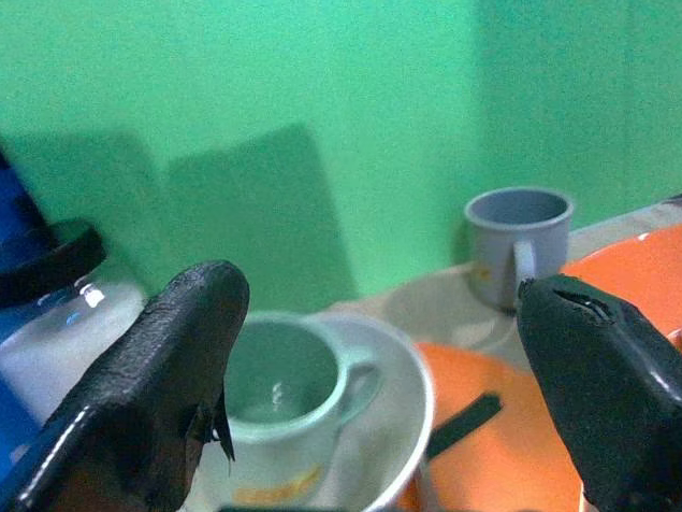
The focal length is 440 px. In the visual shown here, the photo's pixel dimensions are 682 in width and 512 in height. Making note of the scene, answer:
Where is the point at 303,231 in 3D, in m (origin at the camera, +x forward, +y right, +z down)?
(0.395, -0.034, -0.021)

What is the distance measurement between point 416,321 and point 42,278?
0.28m

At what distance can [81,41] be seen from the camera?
0.30 metres

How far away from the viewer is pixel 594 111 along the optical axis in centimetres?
40.7

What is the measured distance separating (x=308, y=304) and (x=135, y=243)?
162 millimetres

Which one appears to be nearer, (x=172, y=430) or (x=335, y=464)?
(x=172, y=430)

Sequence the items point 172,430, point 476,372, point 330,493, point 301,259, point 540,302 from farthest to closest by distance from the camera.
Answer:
point 301,259 → point 476,372 → point 330,493 → point 540,302 → point 172,430

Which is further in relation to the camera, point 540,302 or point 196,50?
point 196,50

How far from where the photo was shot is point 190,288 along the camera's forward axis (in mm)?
80

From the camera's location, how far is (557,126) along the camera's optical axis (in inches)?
15.94

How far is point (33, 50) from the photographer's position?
30.2 centimetres

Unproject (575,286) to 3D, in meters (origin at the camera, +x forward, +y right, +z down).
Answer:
(0.084, 0.045, 0.006)

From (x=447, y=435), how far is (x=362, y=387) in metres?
0.06

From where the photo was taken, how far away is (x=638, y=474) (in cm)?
6.3

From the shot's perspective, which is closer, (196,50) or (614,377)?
(614,377)

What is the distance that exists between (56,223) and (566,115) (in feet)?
1.46

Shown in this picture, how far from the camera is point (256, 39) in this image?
0.33 m

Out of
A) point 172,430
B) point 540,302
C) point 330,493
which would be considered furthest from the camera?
point 330,493

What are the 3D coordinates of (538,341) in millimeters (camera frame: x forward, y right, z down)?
(92, 42, 18)

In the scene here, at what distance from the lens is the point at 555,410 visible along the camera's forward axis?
86mm

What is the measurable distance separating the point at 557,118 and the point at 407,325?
0.772 feet

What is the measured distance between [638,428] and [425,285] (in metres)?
0.37

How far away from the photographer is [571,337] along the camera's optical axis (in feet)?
0.26
